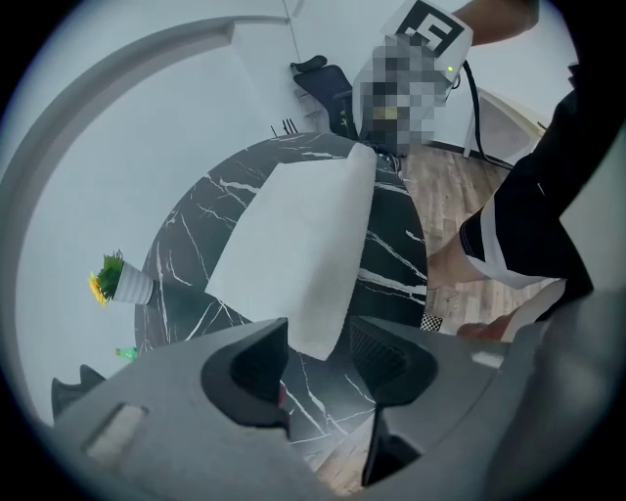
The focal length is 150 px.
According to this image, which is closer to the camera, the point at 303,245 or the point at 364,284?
the point at 364,284

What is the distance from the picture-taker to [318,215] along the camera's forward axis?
20.9 centimetres

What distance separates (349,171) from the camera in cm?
22.7

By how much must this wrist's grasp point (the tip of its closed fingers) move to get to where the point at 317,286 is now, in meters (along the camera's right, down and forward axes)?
(-0.006, -0.010, 0.053)

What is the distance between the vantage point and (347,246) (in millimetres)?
175

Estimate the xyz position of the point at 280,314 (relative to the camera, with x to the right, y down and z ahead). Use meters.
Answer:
(-0.041, 0.078, 0.160)

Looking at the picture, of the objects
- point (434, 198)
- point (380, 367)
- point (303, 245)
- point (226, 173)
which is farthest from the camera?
point (434, 198)

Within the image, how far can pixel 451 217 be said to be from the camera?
2.668 ft

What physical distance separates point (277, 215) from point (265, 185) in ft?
0.344

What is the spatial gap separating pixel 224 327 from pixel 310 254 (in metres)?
0.156

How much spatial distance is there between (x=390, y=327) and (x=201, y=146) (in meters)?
1.079

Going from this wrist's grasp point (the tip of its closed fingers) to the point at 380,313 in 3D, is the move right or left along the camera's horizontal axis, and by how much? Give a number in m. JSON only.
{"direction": "right", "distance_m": 0.056}

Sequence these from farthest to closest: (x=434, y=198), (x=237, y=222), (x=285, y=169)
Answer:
1. (x=434, y=198)
2. (x=285, y=169)
3. (x=237, y=222)

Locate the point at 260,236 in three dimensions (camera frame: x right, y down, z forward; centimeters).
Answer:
(-8.6, -1.7, 22.4)

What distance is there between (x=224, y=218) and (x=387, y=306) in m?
0.324

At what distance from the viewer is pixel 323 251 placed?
0.592 ft

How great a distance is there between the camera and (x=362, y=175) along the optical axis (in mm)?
211

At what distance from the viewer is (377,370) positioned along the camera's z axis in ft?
0.211

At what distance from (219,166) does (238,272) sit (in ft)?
1.620

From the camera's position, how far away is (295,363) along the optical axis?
131 millimetres

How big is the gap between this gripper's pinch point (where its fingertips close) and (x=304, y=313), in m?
0.052

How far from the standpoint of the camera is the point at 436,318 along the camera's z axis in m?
0.578

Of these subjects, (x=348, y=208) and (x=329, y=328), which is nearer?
(x=329, y=328)

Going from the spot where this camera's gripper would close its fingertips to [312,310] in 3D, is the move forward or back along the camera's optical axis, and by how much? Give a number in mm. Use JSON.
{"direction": "forward", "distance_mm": 42}

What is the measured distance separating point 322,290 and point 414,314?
0.325 feet

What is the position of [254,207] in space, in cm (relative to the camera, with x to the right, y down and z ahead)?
(-11.5, -7.5, 26.2)

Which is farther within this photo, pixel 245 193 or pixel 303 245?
pixel 245 193
